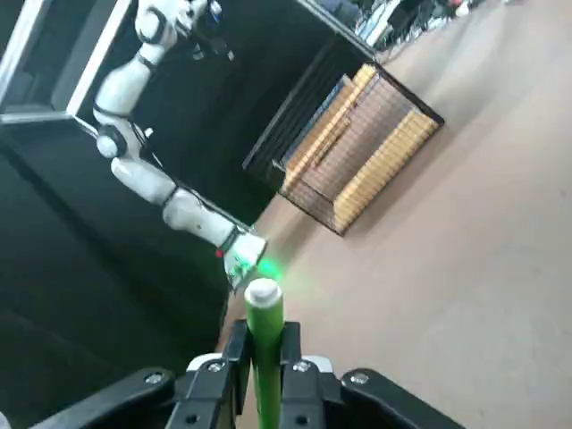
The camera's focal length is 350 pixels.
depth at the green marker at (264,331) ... 13.2 cm
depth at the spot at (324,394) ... 9.8 cm
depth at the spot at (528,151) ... 38.5 cm
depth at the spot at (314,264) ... 76.8 cm
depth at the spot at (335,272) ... 64.7 cm
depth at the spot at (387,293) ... 46.1 cm
